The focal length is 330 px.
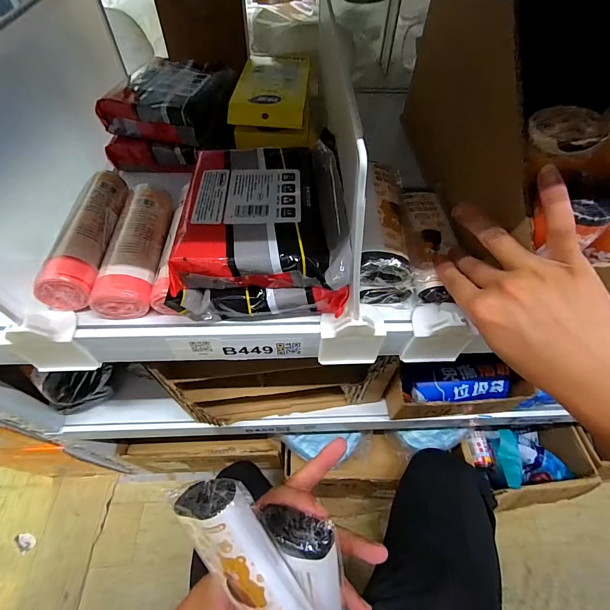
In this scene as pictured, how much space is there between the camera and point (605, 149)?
9.68 inches

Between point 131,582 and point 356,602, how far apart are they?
0.86 m

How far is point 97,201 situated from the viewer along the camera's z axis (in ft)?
1.09

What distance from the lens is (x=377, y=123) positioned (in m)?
0.77

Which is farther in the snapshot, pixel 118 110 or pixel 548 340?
pixel 118 110

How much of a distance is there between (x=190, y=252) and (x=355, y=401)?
390 mm

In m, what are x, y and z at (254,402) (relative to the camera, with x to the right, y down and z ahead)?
(-0.080, 0.155, 0.532)

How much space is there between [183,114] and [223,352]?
0.27 metres

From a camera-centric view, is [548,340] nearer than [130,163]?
Yes

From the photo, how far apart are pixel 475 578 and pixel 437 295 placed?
0.46 meters

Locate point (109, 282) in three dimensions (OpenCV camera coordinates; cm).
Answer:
(-16.8, -1.9, 28.8)

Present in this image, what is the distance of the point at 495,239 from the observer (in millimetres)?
251

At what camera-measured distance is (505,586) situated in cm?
78.1

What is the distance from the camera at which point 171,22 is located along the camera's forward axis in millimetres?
535

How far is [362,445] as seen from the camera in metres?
0.68

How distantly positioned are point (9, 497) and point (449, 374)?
110.0 centimetres

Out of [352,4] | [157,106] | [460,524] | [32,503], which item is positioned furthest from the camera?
[32,503]

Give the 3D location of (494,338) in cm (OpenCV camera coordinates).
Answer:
(13.9, 2.5, 24.2)

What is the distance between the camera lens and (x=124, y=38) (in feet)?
1.71

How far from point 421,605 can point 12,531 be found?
3.124 ft

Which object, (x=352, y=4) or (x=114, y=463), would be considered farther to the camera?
(x=114, y=463)

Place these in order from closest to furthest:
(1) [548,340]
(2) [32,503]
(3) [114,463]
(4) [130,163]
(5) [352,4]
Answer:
(1) [548,340]
(4) [130,163]
(5) [352,4]
(3) [114,463]
(2) [32,503]

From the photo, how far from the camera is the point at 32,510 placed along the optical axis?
33.63 inches
